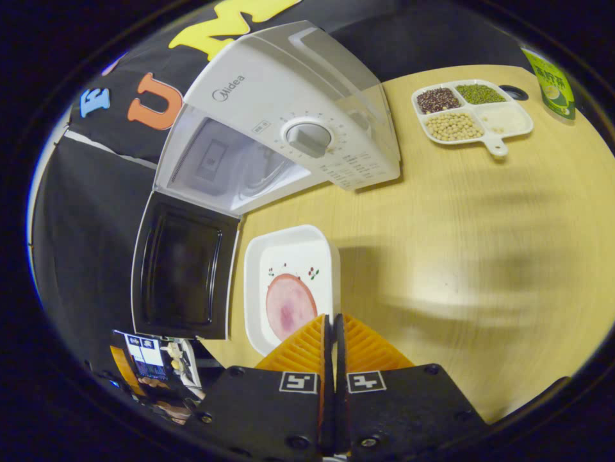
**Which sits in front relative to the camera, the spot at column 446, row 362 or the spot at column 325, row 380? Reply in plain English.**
Between the spot at column 325, row 380 and the spot at column 446, row 362, the nearer to the camera turns out to be the spot at column 325, row 380.

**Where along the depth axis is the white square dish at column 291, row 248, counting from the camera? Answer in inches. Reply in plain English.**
From the viewpoint of this photo, the white square dish at column 291, row 248 is 8.9 inches away.

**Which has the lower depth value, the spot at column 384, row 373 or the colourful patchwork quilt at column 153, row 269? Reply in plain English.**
I'd need a view that shows the colourful patchwork quilt, and this one doesn't.

